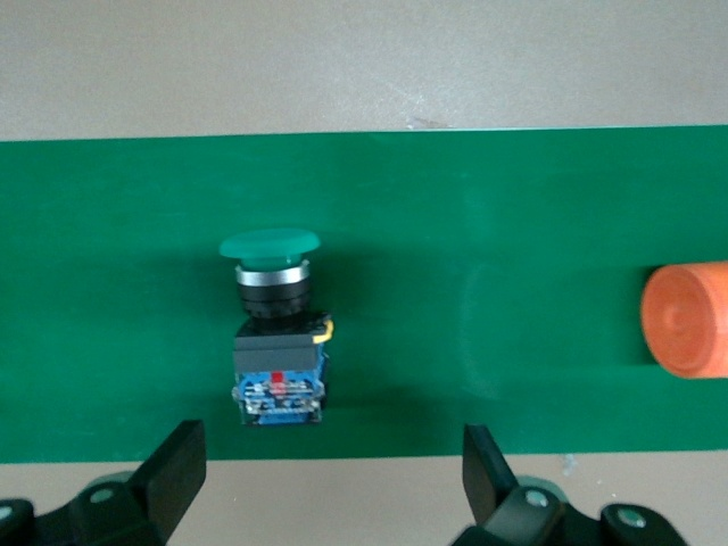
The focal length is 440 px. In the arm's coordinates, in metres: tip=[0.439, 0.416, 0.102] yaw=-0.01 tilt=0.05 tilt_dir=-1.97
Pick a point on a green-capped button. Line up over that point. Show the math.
Green-capped button: at (274, 341)
Going straight down, the gripper lands at: (344, 391)
Error right in the image ≈ -0.023 m
Error up in the image ≈ 0.034 m
Image right, in the arm's axes = (cos(yaw), sin(yaw)) = (cos(-0.01), sin(-0.01)) = (1.000, -0.010)
Image up, in the arm's axes = (-sin(yaw), cos(yaw)) = (0.010, 1.000)
Move = error right · image right + error up · image up = -0.023 · (1.000, -0.010) + 0.034 · (0.010, 1.000) = (-0.023, 0.034) m
Goal = tip + move = (0.439, 0.416) + (-0.023, 0.034) = (0.416, 0.450) m
Length of the move = √((-0.023)² + 0.034²) = 0.041 m
Lined up before the move (within 0.02 m)? 0.041 ≥ 0.02, so no
